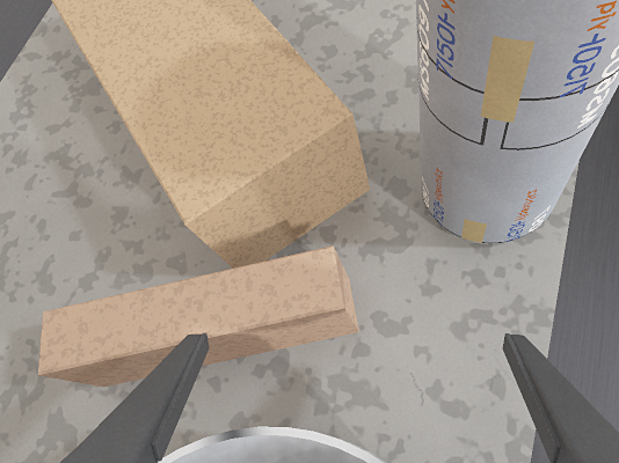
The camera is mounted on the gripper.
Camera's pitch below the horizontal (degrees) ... 62
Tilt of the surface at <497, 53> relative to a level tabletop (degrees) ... 90
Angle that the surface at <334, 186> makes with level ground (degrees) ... 90
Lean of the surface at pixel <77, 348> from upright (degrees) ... 90
